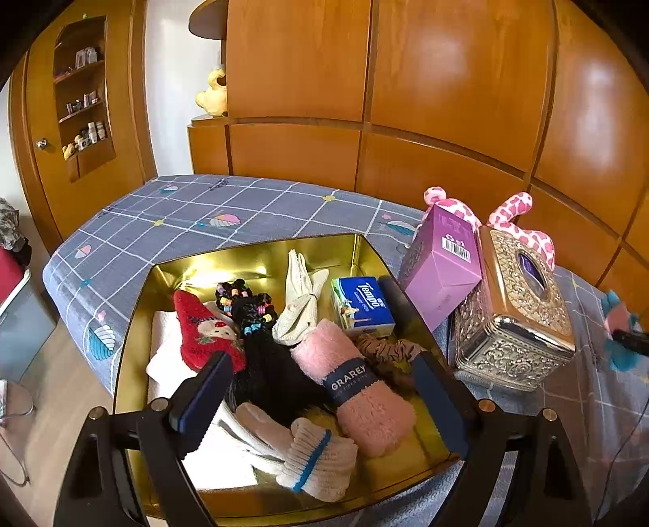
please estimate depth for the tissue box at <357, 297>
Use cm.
26 centimetres

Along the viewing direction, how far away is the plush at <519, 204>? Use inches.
11 inches

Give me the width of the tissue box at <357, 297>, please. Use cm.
5 centimetres

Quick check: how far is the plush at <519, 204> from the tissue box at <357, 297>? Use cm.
30 centimetres

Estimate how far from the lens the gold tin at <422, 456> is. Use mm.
165 millimetres

